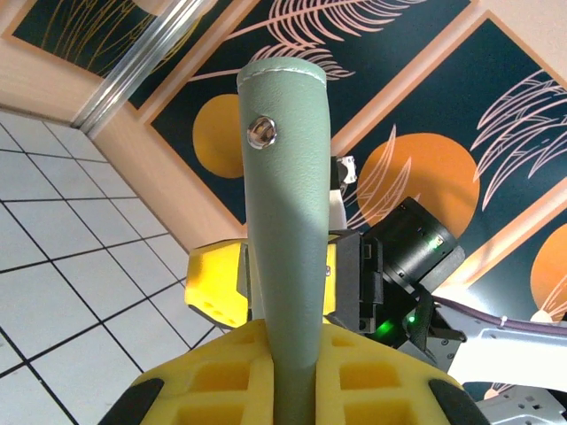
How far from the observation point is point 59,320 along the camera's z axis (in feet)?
1.241

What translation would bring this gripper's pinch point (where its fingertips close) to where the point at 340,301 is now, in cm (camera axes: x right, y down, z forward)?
(2.7, 0.7, 7.4)

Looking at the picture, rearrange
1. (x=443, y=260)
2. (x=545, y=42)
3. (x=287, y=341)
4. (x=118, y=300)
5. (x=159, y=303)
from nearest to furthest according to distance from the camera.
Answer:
(x=287, y=341) < (x=443, y=260) < (x=118, y=300) < (x=159, y=303) < (x=545, y=42)

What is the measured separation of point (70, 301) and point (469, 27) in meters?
0.787

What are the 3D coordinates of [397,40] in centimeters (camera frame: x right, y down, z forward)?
(22.3, -33.7, 67.2)

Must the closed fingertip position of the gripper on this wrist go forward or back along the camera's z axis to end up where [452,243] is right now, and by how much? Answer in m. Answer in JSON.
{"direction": "forward", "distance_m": 0.188}

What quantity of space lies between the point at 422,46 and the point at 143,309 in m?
0.673

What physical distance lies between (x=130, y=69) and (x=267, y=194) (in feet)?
2.658

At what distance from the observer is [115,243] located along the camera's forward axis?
0.556m

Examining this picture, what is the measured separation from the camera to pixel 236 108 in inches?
29.28

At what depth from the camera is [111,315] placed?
43.9cm

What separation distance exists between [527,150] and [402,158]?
223 millimetres

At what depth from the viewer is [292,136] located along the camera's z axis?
0.070 m

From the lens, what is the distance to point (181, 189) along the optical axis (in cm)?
77.0

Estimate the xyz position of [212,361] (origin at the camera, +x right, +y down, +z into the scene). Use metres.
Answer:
(-0.014, 0.030, 0.072)

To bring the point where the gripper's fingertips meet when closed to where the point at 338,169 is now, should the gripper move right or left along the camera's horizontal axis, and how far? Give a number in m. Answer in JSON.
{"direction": "right", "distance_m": 0.041}

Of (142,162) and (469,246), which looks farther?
(142,162)

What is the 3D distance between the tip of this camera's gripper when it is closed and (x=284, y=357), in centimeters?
2.6

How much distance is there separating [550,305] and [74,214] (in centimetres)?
84.9

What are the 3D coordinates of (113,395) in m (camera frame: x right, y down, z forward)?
(-0.177, 0.190, 0.365)

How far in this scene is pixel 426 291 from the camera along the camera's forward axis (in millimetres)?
300

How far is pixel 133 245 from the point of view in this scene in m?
0.586

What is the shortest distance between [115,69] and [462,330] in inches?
31.03

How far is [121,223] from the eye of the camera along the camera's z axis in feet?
1.999

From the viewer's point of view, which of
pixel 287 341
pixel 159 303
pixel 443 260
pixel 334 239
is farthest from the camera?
pixel 159 303

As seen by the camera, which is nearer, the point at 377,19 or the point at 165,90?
the point at 377,19

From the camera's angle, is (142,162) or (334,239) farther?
(142,162)
